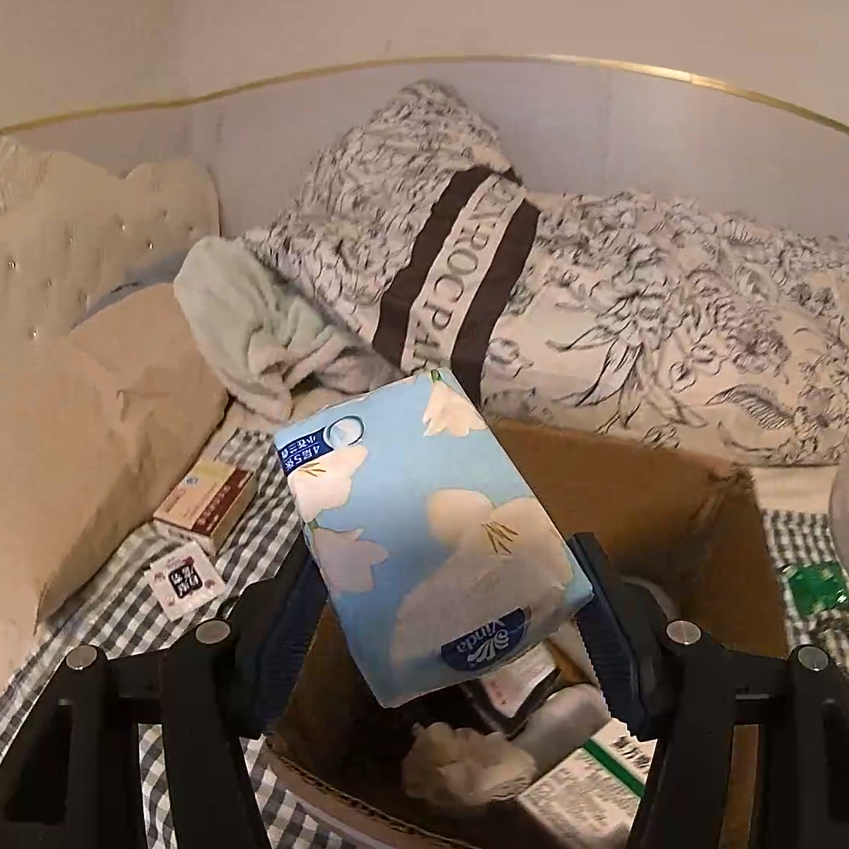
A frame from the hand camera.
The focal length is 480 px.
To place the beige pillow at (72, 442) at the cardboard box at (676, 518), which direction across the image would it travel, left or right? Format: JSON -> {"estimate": "right"}
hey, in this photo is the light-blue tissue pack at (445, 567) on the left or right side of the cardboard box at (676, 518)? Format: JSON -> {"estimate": "left"}
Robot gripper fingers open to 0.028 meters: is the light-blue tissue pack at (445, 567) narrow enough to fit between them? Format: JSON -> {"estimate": false}
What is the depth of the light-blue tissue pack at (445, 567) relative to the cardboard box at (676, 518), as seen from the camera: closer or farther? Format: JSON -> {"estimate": "closer"}
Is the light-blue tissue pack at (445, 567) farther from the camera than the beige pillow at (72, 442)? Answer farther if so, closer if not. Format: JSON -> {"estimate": "closer"}
